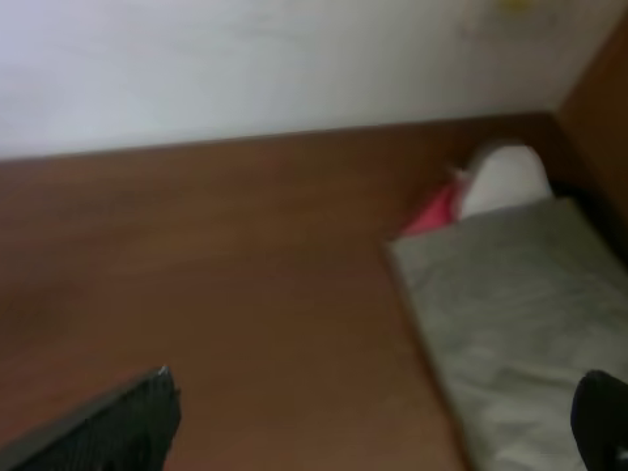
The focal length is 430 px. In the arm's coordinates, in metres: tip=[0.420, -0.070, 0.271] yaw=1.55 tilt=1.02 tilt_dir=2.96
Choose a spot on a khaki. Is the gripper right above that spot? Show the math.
Khaki: at (548, 329)
Spot straight below the gripper: below the picture
Error right in the picture: about 0.232 m
Error up in the picture: about 0.122 m
Picture right, in the arm's axes = (cos(yaw), sin(yaw)) = (cos(1.55), sin(1.55)) = (0.021, 1.000)
Picture up, in the arm's axes = (-sin(yaw), cos(yaw)) = (-1.000, 0.021)
Move = error right * picture right + error up * picture up = 0.232 * (0.021, 1.000) + 0.122 * (-1.000, 0.021) = (-0.117, 0.235) m
New position = tip + move = (0.420, -0.070) + (-0.117, 0.235) = (0.303, 0.165) m
Length of the move = sqrt((-0.117)^2 + 0.235^2) = 0.263 m
Lined up (within 0.02 m)? 0.263 >= 0.02, so no
